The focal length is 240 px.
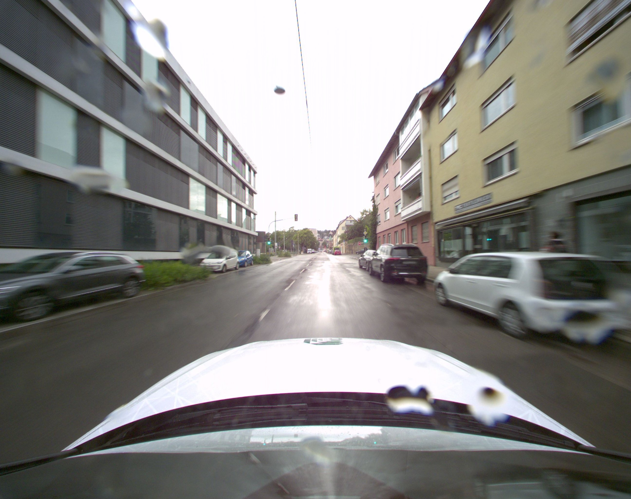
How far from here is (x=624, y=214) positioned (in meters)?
7.32

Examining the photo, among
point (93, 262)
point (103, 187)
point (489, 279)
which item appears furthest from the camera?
point (103, 187)

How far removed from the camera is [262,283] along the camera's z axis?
10666 mm

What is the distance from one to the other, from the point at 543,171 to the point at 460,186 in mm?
5021

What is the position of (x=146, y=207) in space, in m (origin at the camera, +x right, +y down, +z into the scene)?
(-11.44, -2.67, 15.61)

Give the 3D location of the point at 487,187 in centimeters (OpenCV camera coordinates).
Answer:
(791, -279, 1111)

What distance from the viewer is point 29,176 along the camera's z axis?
31.1ft

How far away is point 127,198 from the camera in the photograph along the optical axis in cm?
1391

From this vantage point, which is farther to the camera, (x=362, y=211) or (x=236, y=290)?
(x=362, y=211)

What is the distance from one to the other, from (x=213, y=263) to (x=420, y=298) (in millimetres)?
13474

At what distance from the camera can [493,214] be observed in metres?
10.8

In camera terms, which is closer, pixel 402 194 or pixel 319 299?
pixel 319 299

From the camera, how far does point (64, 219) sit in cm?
1060

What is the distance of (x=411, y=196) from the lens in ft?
68.6

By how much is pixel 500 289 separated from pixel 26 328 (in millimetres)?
9557

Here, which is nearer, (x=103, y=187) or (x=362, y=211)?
(x=103, y=187)

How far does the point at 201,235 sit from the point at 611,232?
82.7ft

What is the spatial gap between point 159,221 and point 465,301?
62.4 ft

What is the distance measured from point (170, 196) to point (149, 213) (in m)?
2.73

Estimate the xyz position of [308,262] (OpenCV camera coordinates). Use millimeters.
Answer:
(-1289, 1547, 25675)

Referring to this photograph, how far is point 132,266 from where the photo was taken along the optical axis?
828 centimetres

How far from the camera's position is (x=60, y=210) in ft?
34.3

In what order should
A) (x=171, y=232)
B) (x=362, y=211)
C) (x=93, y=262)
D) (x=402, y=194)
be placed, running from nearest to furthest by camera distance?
(x=93, y=262) < (x=171, y=232) < (x=402, y=194) < (x=362, y=211)
